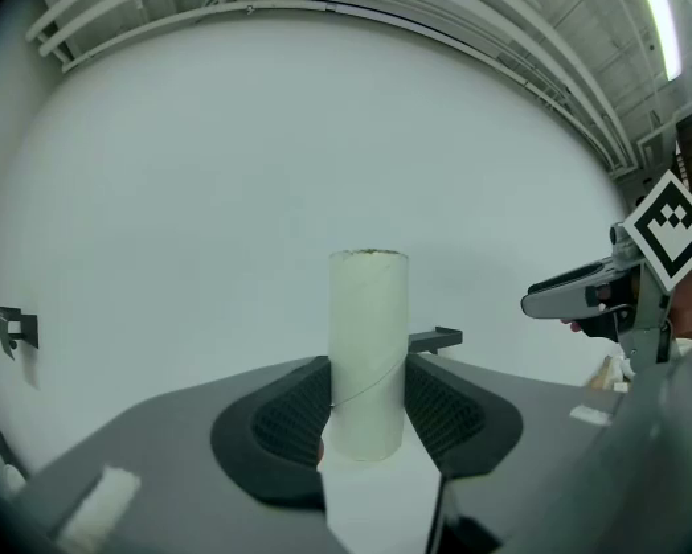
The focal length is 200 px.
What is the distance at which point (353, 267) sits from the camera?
104 millimetres

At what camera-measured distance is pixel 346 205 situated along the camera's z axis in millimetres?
392

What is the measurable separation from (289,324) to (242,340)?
0.292 ft

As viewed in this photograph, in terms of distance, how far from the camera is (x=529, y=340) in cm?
44.9

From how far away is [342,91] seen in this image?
17.08 inches

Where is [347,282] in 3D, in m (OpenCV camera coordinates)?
(0.001, 0.003, 0.106)

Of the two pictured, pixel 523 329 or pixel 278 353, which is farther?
pixel 523 329

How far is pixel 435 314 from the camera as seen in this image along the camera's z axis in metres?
0.40

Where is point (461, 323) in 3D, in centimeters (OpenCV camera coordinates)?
(26.2, 11.2, 41.3)

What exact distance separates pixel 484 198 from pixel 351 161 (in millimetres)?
395

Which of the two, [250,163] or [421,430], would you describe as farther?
[250,163]

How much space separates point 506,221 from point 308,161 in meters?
0.57

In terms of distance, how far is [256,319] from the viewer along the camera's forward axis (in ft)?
1.14

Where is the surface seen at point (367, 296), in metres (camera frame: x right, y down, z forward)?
(0.011, 0.010, 0.103)

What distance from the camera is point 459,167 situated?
460 mm

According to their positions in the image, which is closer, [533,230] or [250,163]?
[250,163]

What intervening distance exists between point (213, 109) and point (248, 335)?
55.4 cm

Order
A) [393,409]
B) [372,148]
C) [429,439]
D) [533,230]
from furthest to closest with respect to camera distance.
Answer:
[533,230], [372,148], [393,409], [429,439]

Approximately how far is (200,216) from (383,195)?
1.249ft

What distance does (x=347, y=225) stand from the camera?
0.39 metres

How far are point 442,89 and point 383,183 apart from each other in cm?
57.4

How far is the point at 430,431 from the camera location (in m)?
0.08

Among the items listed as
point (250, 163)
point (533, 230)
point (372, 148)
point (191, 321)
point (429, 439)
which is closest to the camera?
point (429, 439)
